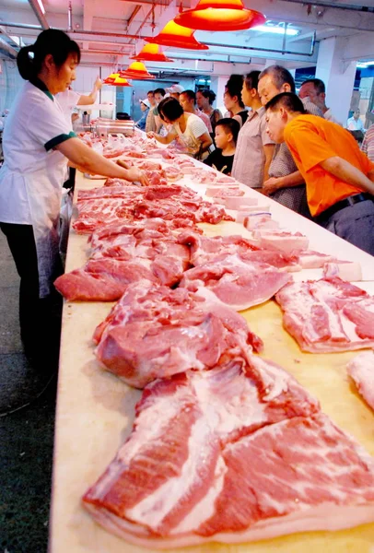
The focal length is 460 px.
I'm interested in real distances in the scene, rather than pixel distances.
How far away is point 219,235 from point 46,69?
4.60ft

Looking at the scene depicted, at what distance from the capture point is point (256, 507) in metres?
0.92

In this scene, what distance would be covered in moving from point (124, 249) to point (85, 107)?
775 cm

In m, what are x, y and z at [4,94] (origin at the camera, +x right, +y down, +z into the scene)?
(-9.05, -9.01, 22.62)

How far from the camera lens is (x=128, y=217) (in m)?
2.93

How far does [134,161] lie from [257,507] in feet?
14.4

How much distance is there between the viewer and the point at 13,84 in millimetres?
23328

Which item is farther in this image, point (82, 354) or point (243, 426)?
point (82, 354)

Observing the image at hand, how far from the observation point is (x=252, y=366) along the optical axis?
1300mm

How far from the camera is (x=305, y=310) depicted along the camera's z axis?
172 cm

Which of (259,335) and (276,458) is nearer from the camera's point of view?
(276,458)

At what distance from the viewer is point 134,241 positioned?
238 cm

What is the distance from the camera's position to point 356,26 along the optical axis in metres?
10.4

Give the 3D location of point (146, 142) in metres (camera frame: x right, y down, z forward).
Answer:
(-0.63, -2.12, 7.21)

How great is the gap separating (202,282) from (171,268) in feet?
0.54

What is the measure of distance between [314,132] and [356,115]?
561 inches

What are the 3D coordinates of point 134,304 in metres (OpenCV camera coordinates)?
(-0.19, 0.10, 1.61)

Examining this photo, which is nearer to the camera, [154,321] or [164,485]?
[164,485]

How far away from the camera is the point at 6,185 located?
2.73 meters

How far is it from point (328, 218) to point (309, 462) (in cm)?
262

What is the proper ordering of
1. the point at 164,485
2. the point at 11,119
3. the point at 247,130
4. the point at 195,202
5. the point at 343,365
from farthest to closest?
the point at 247,130 → the point at 195,202 → the point at 11,119 → the point at 343,365 → the point at 164,485

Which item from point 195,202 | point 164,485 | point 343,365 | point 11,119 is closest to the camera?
point 164,485

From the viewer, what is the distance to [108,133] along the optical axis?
26.0 feet
